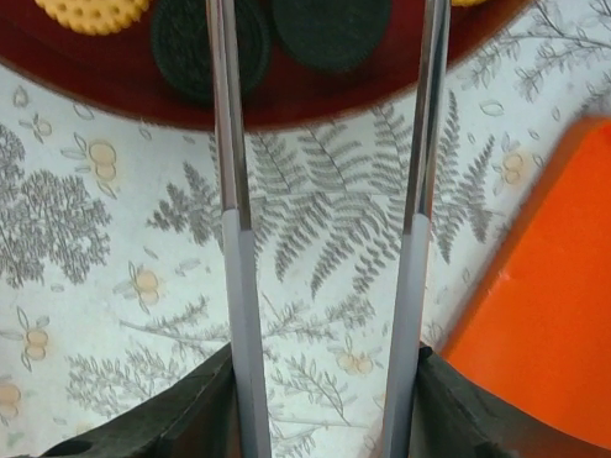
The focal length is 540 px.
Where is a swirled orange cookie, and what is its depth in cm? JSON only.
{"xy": [95, 6], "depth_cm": 19.2}
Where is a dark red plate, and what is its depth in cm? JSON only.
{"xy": [99, 68], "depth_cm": 20.7}
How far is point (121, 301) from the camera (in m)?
0.25
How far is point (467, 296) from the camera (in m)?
0.27
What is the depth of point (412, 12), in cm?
21.2
